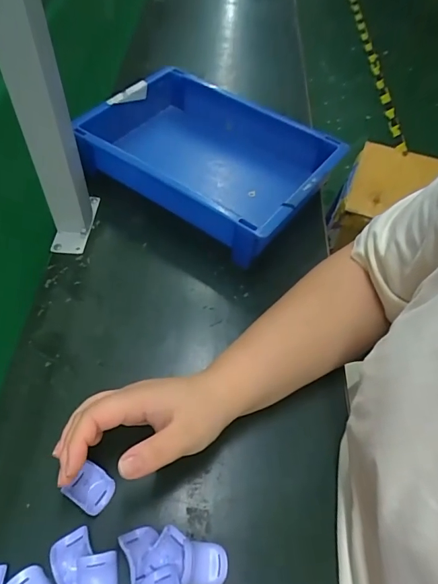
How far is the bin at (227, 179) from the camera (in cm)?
55.8
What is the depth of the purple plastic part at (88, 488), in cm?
34.4
